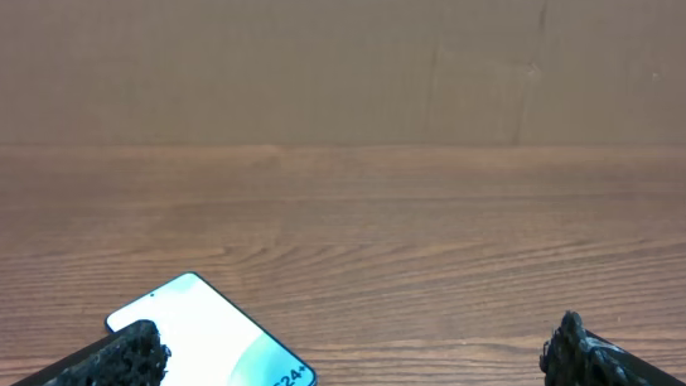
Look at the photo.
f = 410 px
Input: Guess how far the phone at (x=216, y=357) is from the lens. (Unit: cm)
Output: 27.9
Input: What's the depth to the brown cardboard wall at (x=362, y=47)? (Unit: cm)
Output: 56.7
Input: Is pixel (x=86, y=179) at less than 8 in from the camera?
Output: No.
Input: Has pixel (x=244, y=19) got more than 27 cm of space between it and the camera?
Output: Yes.
